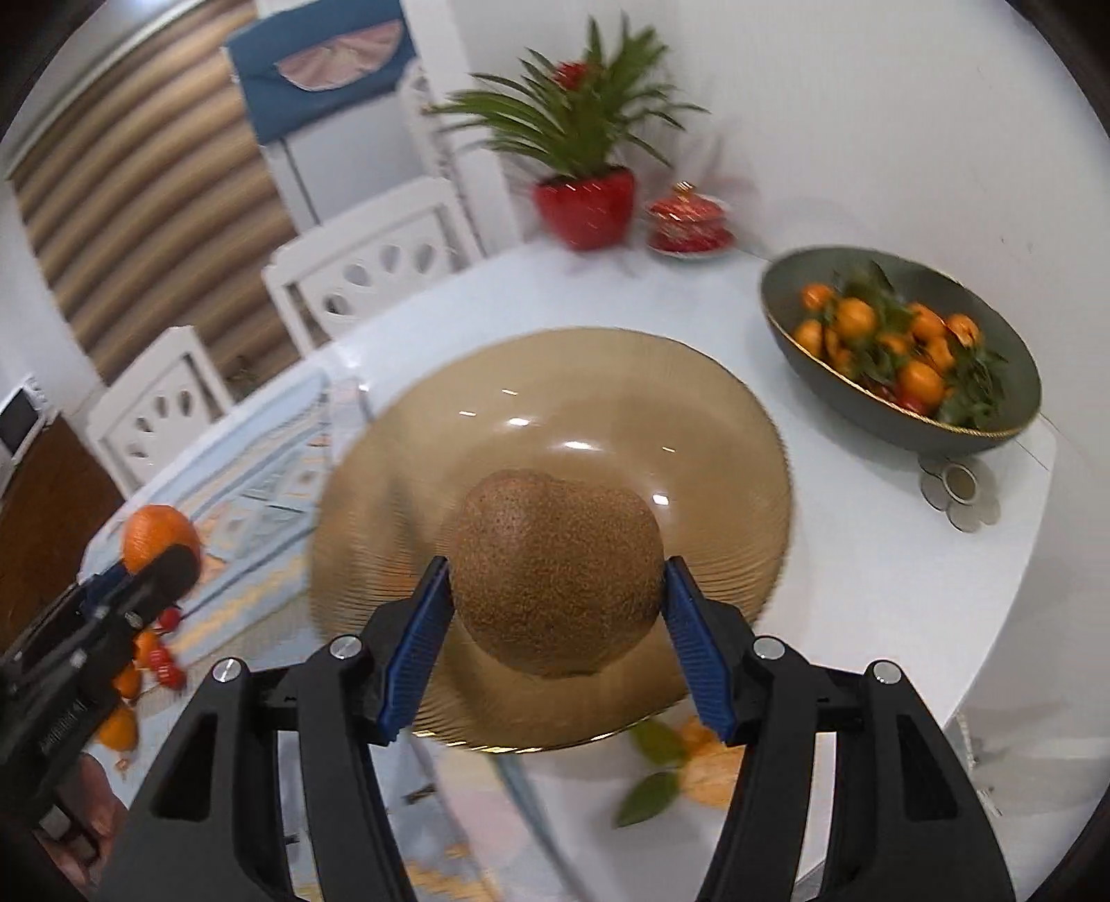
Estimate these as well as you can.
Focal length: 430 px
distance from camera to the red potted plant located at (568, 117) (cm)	42.3
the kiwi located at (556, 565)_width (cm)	5.7
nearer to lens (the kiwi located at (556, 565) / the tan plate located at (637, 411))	kiwi
